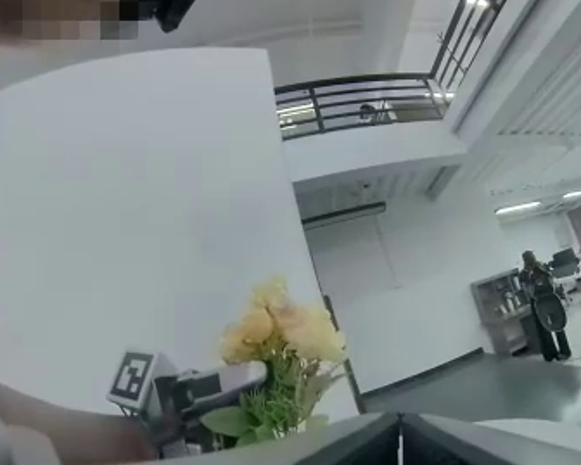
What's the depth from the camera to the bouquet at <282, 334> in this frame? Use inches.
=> 10.2 inches.
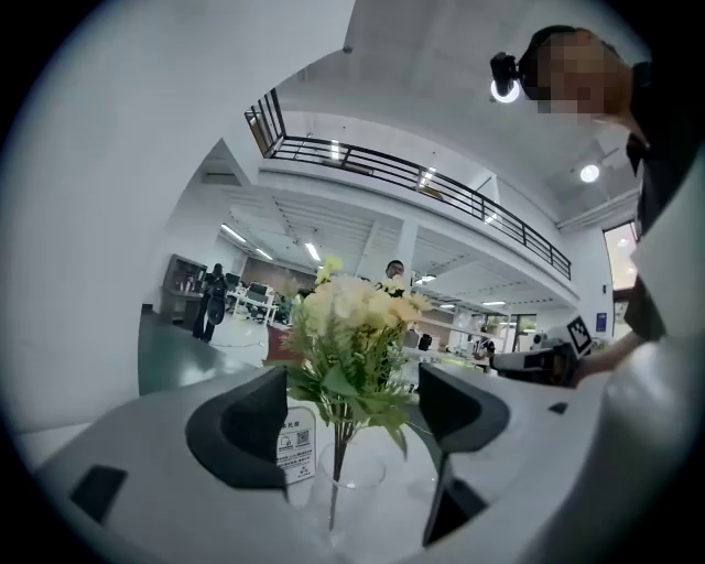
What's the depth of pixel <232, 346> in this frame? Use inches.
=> 104.6 inches.
